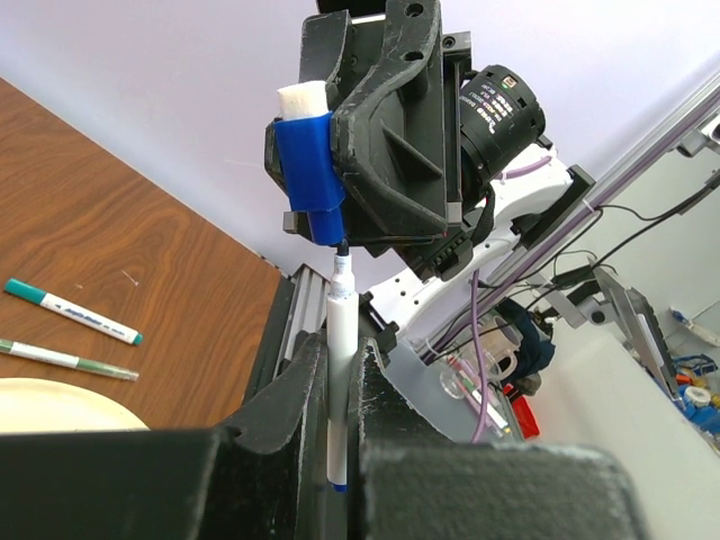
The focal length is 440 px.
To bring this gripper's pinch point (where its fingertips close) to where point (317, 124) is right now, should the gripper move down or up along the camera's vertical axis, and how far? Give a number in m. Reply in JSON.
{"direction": "up", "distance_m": 0.060}

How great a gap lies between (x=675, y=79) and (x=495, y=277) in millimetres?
415

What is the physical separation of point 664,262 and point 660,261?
0.023 metres

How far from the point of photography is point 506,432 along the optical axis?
0.880m

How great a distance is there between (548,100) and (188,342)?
631 millimetres

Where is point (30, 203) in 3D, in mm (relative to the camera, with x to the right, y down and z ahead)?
(-373, -78, 481)

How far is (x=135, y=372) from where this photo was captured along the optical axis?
0.413 metres

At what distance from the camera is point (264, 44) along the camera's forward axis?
0.647 m

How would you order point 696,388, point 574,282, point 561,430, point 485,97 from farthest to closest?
point 561,430 > point 696,388 > point 574,282 > point 485,97

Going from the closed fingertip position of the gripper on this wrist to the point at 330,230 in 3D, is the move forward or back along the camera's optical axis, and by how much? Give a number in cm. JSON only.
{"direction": "back", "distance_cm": 3.4}

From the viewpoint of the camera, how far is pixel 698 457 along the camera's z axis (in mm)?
2033

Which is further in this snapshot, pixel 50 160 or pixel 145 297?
pixel 50 160

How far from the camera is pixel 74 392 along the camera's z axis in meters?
0.353

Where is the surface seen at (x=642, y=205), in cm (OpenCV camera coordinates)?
(133.0, -32.9, 209.4)

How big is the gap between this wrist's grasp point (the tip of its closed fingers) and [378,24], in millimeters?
144

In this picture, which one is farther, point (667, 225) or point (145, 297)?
point (667, 225)

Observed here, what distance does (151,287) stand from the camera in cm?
51.8

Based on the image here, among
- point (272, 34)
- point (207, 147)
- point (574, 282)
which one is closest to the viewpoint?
point (272, 34)

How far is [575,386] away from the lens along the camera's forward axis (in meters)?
2.756

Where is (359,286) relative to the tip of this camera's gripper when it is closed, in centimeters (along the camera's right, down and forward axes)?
(-0.7, 0.0, 69.5)

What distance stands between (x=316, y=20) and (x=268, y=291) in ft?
1.746

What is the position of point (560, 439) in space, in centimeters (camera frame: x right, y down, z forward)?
(115.4, 98.7, 259.2)

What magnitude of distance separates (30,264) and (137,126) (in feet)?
1.187

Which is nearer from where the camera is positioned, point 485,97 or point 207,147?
point 485,97

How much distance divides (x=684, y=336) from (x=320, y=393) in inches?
124.94

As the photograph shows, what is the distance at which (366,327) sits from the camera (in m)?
0.501

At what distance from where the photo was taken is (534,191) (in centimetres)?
43.0
